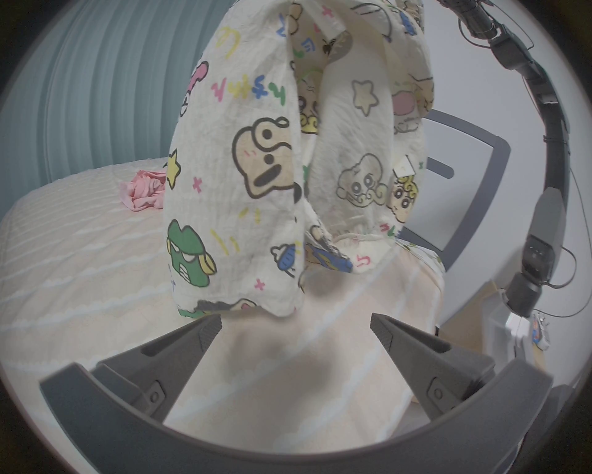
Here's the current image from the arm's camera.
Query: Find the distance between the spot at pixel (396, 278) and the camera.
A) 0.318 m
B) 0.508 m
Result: A) 0.318 m
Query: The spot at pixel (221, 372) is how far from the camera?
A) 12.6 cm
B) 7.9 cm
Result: A) 12.6 cm
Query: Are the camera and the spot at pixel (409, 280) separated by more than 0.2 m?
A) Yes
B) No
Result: A) Yes
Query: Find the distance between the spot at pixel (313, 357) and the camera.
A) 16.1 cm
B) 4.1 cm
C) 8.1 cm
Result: A) 16.1 cm
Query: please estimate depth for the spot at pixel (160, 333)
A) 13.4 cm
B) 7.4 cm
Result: A) 13.4 cm
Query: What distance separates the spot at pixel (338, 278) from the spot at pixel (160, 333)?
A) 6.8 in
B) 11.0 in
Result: B) 11.0 in
